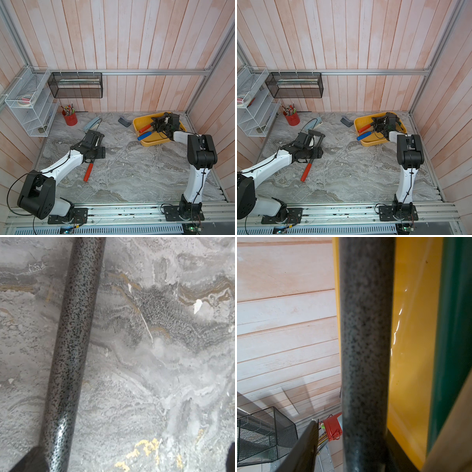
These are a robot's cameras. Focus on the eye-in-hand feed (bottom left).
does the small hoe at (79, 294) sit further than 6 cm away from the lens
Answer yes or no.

Yes.

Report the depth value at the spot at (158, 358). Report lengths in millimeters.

Roughly 179 mm.

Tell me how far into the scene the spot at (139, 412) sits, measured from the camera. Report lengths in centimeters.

Roughly 18.0 cm.

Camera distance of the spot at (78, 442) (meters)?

Roughly 0.176 m.

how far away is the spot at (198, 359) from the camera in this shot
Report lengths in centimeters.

Roughly 18.4 cm.

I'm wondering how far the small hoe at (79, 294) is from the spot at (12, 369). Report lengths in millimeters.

Roughly 73 mm.

